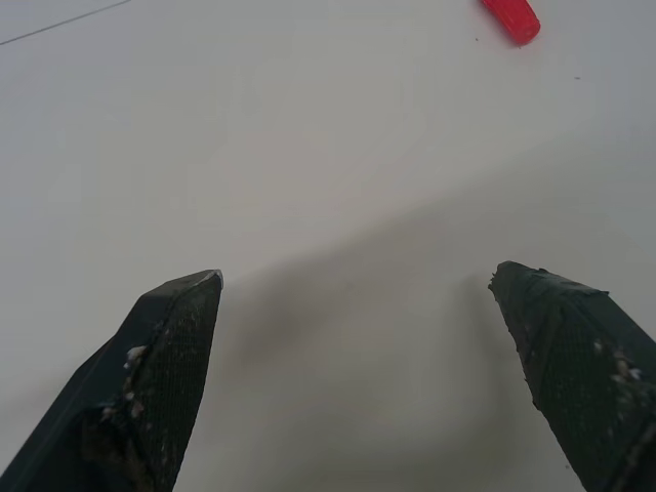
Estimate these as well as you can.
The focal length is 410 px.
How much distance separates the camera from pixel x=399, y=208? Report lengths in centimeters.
13.8 cm
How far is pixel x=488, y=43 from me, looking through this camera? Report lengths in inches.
6.4 in
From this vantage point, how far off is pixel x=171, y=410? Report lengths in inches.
2.7 in
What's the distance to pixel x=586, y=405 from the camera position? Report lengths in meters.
0.067 m
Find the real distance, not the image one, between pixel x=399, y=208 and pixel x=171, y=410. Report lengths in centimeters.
9.5 cm
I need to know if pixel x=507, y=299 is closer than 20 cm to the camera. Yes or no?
Yes
